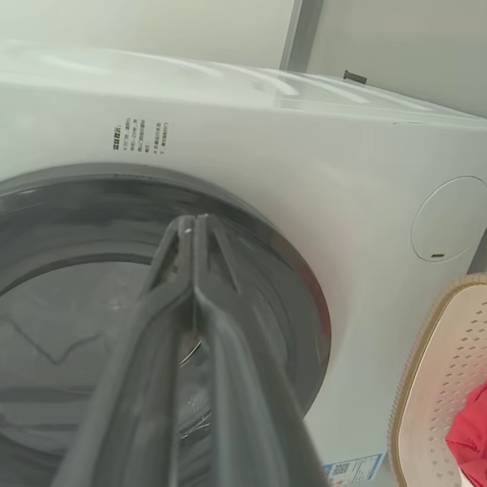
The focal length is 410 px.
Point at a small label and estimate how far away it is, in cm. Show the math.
Pixel: (142, 134)
Endpoints: (113, 133), (168, 138)
Apparent size = √((168 − 113)² + (138 − 133)²) = 55 px
Real size ≈ 5.0 cm
Depth = focal length × real size / apparent size = 410 × 5.0 / 55 = 37.3 cm
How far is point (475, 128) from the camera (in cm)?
45.2
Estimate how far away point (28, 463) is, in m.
0.507
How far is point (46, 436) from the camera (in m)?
0.517
